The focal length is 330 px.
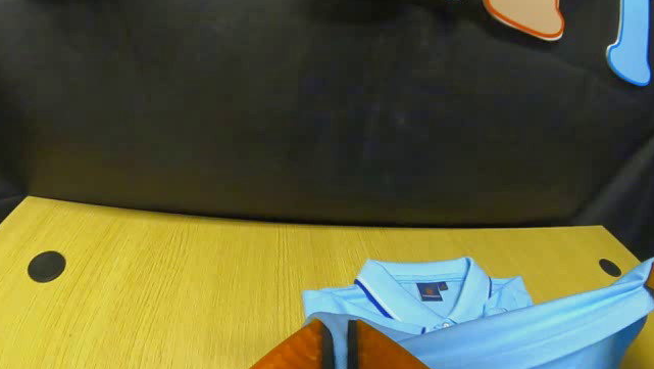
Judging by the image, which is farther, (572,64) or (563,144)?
(563,144)

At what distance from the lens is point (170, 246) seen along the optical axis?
1.083 feet

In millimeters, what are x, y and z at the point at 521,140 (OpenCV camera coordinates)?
(250, -66, 364)

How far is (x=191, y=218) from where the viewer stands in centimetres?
38.1

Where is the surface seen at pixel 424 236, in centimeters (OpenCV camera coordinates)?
(13.1, 7.9, 41.7)

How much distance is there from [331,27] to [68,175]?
0.366m

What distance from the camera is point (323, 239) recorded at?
38.4cm

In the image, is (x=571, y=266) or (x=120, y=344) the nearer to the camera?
(x=120, y=344)

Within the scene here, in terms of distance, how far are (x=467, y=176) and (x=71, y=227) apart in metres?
0.515

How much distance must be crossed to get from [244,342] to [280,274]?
97 mm

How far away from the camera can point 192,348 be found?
22.3 cm

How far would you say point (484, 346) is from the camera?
164 mm

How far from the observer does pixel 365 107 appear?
0.323m

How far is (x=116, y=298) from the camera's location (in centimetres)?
24.8

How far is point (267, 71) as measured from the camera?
0.286 metres

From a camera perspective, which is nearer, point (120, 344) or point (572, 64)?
point (120, 344)

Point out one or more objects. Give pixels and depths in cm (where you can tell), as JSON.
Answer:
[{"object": "shirt", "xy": [510, 358]}, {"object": "collar", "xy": [423, 291], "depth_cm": 31.3}]

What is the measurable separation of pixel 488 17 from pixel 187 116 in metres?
0.331
